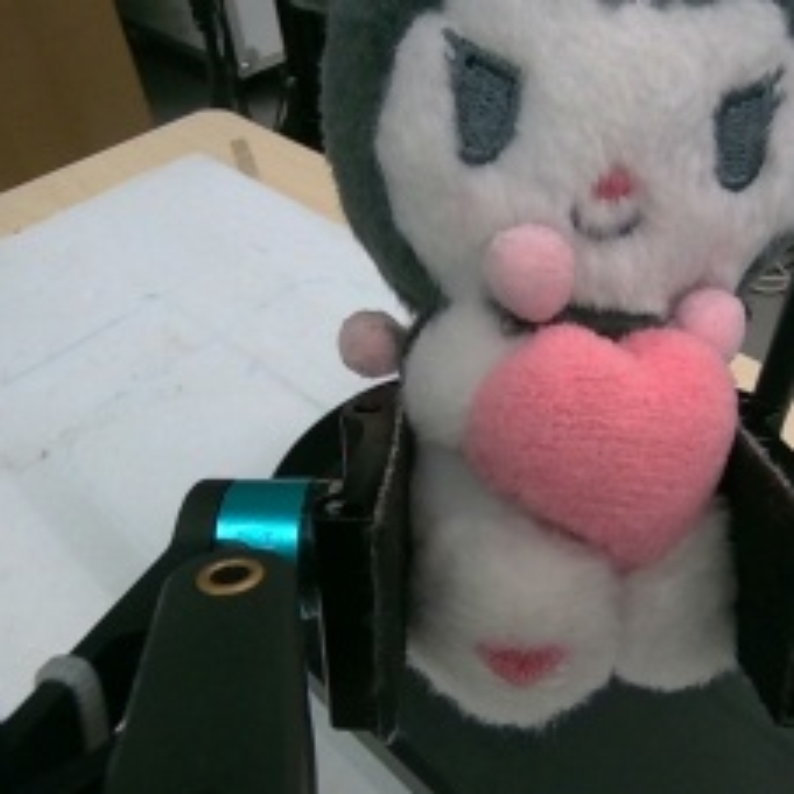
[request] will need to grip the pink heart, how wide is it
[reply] The pink heart: about 2.7 cm.
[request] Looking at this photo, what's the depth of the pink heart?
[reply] It's 7.7 cm away.
